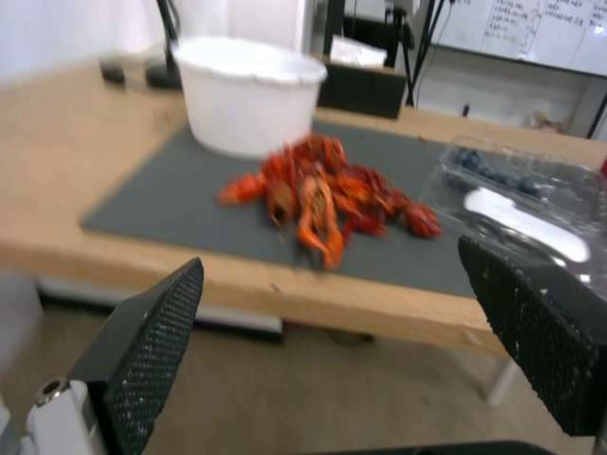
please estimate depth for the white bowl @ (250, 92)
Give it in cm. Answer: 38.5
What is the depth value of the takeout container @ (506, 177)? Give it in cm. Answer: 43.2
Which is at a greater distance from the camera, the surface at (258, 227) or the surface at (476, 45)? Answer: surface at (476, 45)
Check which of the surface at (440, 140) and the surface at (207, 296) is farther from the camera. Answer: surface at (440, 140)
Find the distance between the surface at (189, 150) and the camera. Give it in cm. Answer: 43.4
What depth would a depth sensor at the camera report for the surface at (218, 387)? Give it in cm. Answer: 106.5
How far away from the viewer does the surface at (568, 126) sit? Give it in cm. Answer: 292.2
